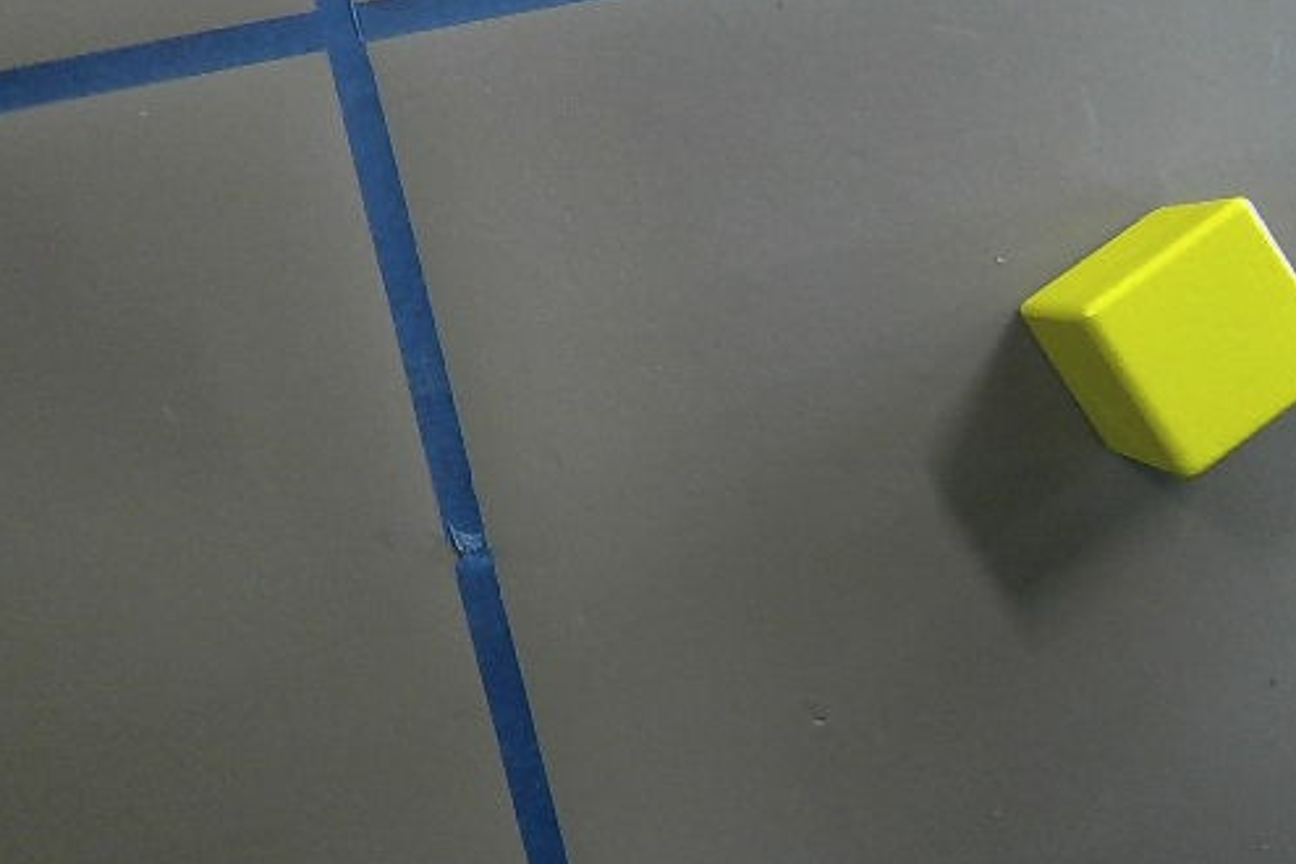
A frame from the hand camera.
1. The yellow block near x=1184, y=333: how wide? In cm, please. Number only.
6.2
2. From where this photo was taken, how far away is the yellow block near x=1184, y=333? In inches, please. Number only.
11.2
